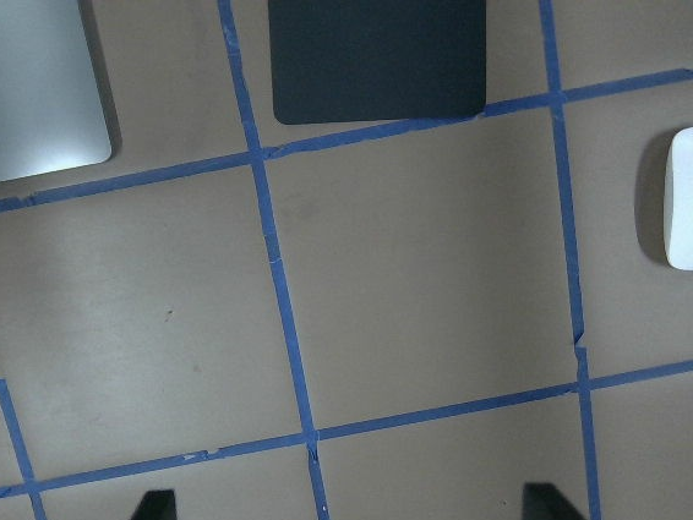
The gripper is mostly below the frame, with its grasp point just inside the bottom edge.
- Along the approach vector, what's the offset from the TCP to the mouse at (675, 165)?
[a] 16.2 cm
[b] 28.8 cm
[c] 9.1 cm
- b
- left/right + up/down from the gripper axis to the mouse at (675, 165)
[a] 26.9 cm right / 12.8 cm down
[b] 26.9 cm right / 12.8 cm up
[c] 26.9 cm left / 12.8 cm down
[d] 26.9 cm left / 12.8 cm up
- b
